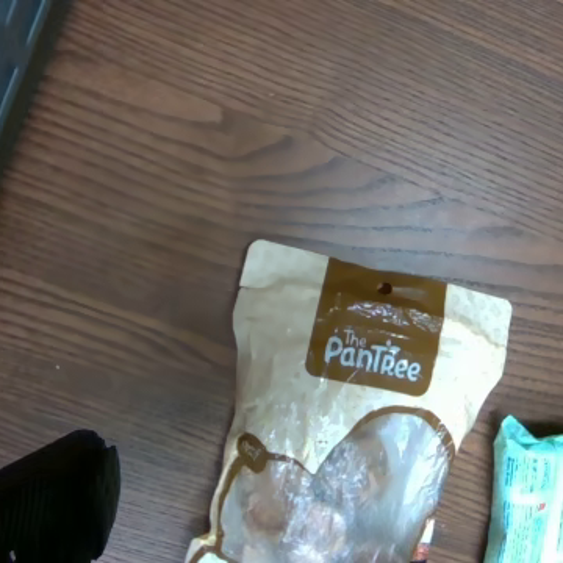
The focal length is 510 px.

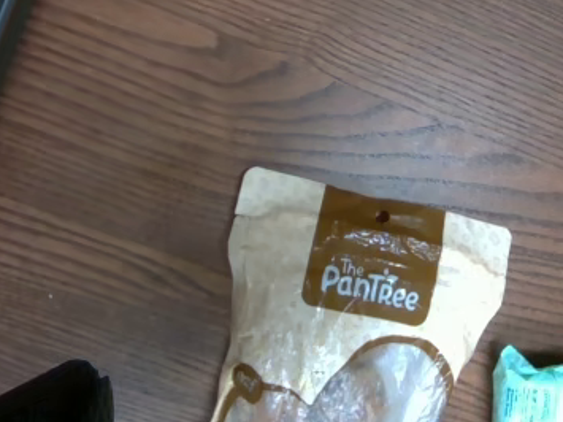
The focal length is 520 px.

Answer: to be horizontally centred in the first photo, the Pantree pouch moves left.
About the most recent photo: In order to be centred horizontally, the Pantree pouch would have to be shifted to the left.
